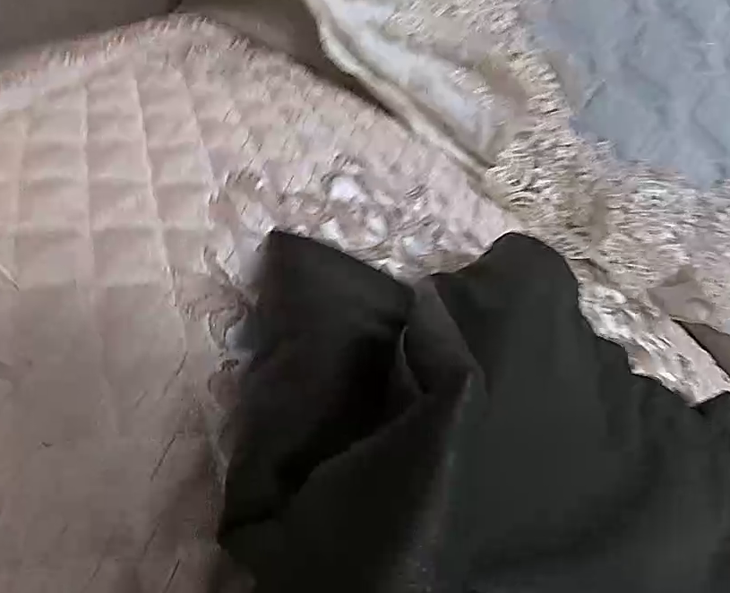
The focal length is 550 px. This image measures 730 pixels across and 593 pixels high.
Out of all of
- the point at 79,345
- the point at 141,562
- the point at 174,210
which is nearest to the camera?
the point at 141,562

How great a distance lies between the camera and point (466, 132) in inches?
14.71

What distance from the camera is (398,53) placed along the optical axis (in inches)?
14.47

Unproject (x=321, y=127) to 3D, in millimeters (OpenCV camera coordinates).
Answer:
(-26, -104, 326)

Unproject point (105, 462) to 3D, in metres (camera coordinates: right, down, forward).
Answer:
(-0.065, 0.039, 0.122)

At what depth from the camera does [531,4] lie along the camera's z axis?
351mm

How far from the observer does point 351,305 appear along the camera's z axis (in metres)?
0.176

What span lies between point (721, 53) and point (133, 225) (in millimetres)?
405

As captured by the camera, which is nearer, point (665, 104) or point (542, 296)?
point (542, 296)

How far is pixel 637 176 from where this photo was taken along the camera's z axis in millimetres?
354

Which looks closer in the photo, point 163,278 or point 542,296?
point 163,278

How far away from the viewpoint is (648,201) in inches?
14.02

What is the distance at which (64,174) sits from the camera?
0.191 metres

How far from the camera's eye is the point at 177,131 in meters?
0.250

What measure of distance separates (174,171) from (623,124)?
0.980 feet

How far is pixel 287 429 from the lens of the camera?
140mm

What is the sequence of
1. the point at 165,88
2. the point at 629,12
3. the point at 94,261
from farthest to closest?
the point at 629,12 > the point at 165,88 > the point at 94,261

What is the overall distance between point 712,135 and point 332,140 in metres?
0.271

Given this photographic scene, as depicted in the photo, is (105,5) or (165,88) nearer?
(165,88)

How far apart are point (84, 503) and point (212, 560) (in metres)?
0.034

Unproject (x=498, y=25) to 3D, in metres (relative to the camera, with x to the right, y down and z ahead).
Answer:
(0.093, -0.199, 0.357)

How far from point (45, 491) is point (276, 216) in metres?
0.153
